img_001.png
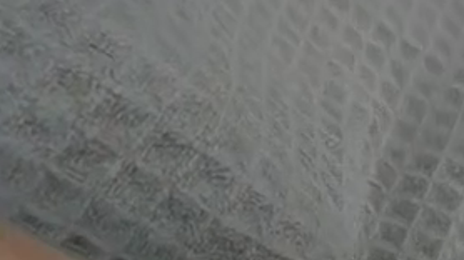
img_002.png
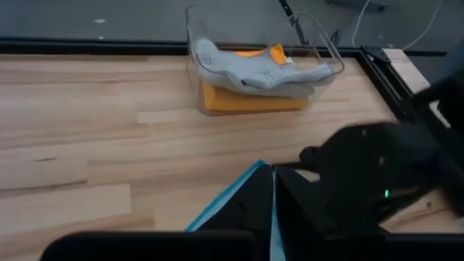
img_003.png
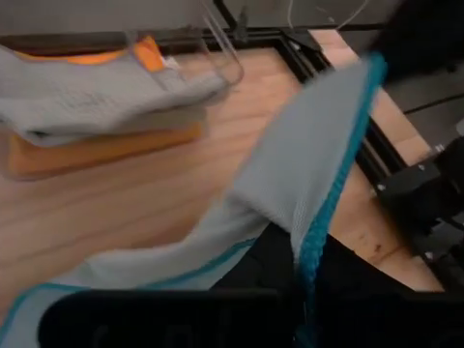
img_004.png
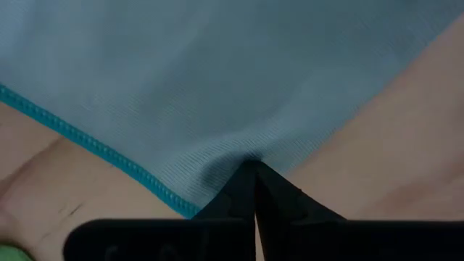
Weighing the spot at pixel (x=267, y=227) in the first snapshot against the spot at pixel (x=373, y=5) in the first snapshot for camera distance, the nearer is the spot at pixel (x=267, y=227) in the first snapshot.
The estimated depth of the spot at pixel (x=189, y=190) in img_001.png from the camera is 9 cm.
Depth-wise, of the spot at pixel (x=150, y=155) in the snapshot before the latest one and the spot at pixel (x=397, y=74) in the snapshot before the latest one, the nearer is the spot at pixel (x=397, y=74) in the snapshot before the latest one.
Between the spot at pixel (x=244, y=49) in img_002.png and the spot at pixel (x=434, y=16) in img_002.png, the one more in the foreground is the spot at pixel (x=244, y=49) in img_002.png.
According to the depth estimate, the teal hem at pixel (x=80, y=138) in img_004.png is 10 cm from the camera.
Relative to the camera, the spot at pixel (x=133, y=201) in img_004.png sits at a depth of 12 cm.
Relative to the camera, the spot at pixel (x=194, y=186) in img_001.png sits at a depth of 9 cm.
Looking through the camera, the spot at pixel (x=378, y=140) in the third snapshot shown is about 48 cm away.
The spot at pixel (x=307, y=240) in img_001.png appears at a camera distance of 9 cm.
